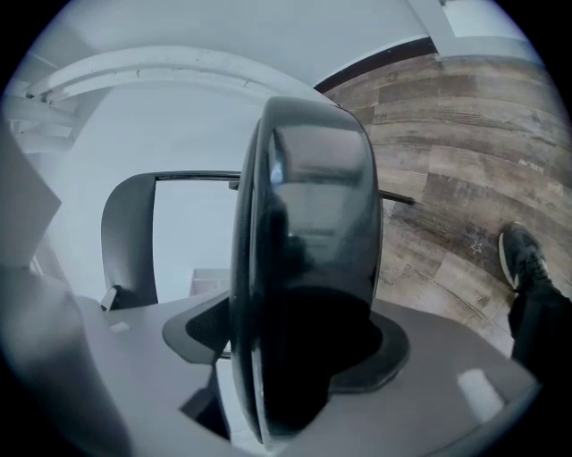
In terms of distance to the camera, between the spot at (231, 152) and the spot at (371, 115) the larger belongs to the spot at (231, 152).
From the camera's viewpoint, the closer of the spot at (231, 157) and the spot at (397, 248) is the spot at (397, 248).
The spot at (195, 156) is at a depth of 81.8 cm.
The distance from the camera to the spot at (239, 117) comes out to 83.1 cm.
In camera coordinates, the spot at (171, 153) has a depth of 73.3 cm.
